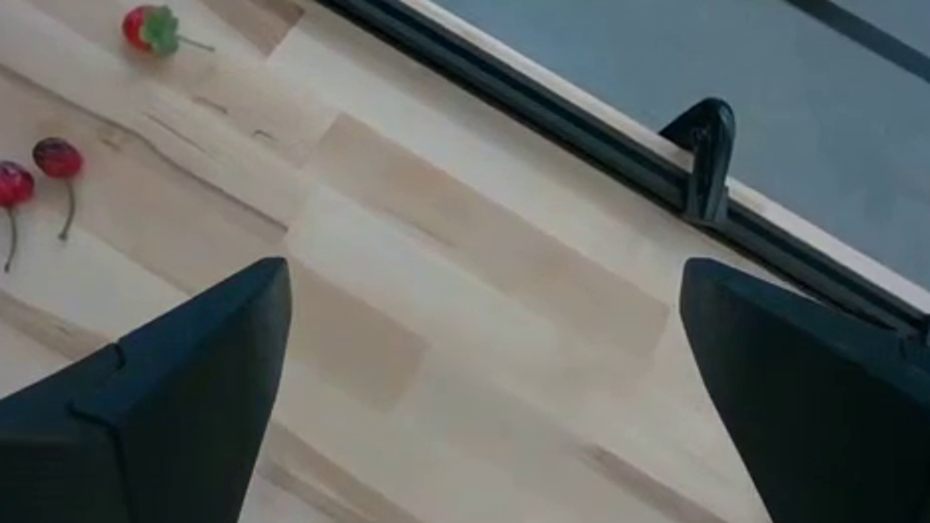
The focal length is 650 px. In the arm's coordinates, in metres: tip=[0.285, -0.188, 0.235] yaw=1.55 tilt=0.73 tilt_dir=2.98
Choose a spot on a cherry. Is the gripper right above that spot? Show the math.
Cherry: pixel (4, 186)
Going straight down, the gripper lands at: (406, 373)
Error right in the image ≈ -0.205 m
Error up in the image ≈ 0.086 m
Image right, in the arm's axes = (cos(yaw), sin(yaw)) = (cos(1.55), sin(1.55)) = (0.021, 1.000)
Image up, in the arm's axes = (-sin(yaw), cos(yaw)) = (-1.000, 0.021)
Move = error right · image right + error up · image up = -0.205 · (0.021, 1.000) + 0.086 · (-1.000, 0.021) = (-0.090, -0.203) m
New position = tip + move = (0.285, -0.188) + (-0.090, -0.203) = (0.195, -0.391) m
Length of the move = √((-0.090)² + (-0.203)²) = 0.222 m
Lined up (within 0.02 m)? 0.222 ≥ 0.02, so no
